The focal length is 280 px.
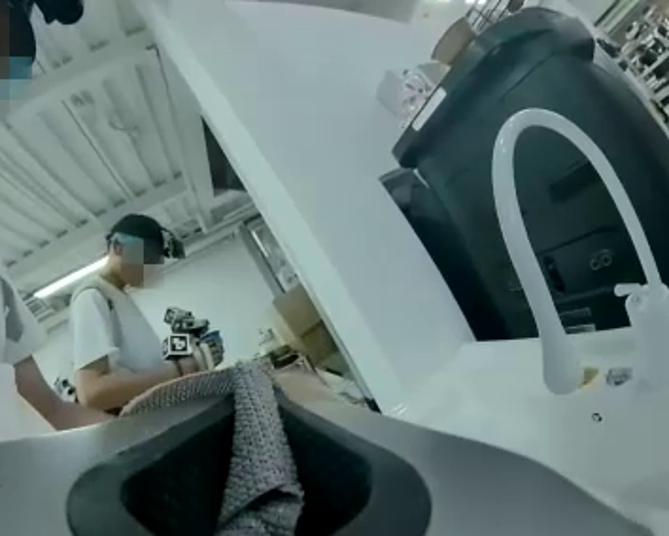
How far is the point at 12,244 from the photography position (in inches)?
62.61

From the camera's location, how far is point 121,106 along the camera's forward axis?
1413 mm

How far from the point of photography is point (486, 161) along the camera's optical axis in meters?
0.619

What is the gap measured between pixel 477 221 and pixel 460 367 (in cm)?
36.0

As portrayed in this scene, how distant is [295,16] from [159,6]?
2022 mm

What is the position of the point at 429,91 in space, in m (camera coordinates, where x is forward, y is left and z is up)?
(0.693, -0.271, 0.457)

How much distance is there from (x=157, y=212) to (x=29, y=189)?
1.384 meters

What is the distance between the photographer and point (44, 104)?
0.888 m

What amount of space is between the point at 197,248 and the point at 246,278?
0.748 m

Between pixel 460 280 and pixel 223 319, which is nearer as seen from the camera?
pixel 460 280

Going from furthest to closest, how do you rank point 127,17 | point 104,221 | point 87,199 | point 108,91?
point 104,221, point 87,199, point 108,91, point 127,17

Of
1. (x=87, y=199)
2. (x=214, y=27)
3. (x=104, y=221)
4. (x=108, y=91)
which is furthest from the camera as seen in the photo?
(x=104, y=221)

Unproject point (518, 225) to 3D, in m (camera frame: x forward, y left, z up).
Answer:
(0.178, -0.120, 0.026)

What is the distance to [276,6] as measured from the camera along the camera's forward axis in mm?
2105

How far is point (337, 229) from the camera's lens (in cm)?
65.5

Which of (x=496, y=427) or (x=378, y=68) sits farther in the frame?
(x=378, y=68)

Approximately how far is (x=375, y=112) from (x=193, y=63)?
1.623 meters

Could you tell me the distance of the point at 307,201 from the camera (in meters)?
0.649

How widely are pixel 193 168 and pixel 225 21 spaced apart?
6.017 feet

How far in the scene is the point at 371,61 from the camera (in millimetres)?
2181

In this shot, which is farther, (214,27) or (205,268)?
(205,268)

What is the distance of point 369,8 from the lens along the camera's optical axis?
3630 mm

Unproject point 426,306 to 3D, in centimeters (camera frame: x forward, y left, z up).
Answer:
(68.2, -21.6, -9.0)
